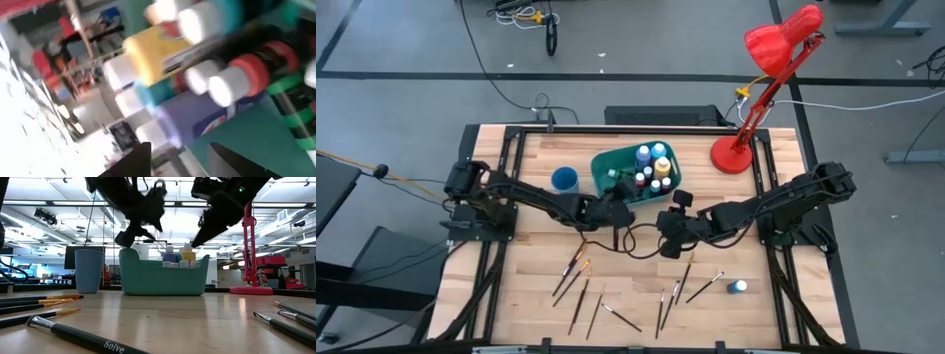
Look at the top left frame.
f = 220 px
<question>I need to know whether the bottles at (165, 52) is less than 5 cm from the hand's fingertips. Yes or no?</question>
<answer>no</answer>
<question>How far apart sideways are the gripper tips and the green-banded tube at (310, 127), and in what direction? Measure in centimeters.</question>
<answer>12.6 cm to the right</answer>
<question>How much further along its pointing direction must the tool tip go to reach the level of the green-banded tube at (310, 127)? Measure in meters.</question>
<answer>0.089 m</answer>
